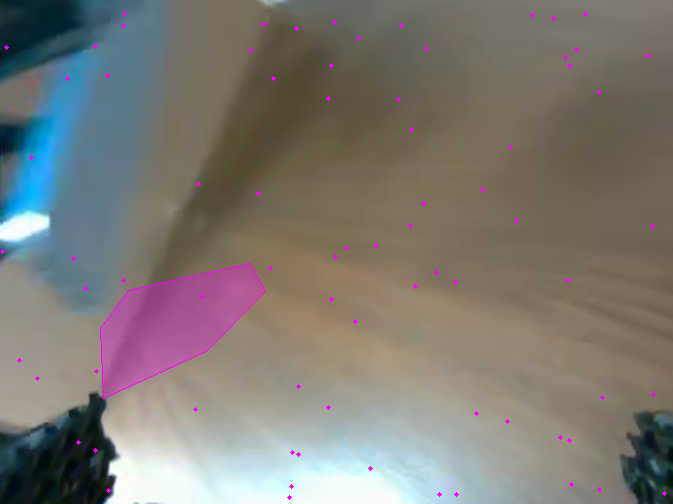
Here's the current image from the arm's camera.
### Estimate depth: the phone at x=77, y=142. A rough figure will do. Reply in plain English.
The distance from the camera to the phone at x=77, y=142 is 0.18 meters.

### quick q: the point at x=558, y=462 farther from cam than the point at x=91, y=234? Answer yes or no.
Yes.

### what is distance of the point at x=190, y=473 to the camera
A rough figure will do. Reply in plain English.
By my estimate, the point at x=190, y=473 is 0.56 meters from the camera.

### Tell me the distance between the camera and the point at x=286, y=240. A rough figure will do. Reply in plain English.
Relative to the camera, the point at x=286, y=240 sits at a depth of 0.59 meters.

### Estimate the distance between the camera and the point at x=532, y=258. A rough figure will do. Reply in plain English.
Measured from the camera, the point at x=532, y=258 is 0.32 meters away.

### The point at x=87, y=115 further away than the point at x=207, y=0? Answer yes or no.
No.

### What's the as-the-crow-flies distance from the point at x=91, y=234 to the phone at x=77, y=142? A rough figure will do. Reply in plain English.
The segment joining the point at x=91, y=234 and the phone at x=77, y=142 has a length of 0.04 meters.

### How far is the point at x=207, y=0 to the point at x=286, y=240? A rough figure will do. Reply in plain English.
Taking depth into account, the point at x=207, y=0 and the point at x=286, y=240 are 0.56 meters apart.

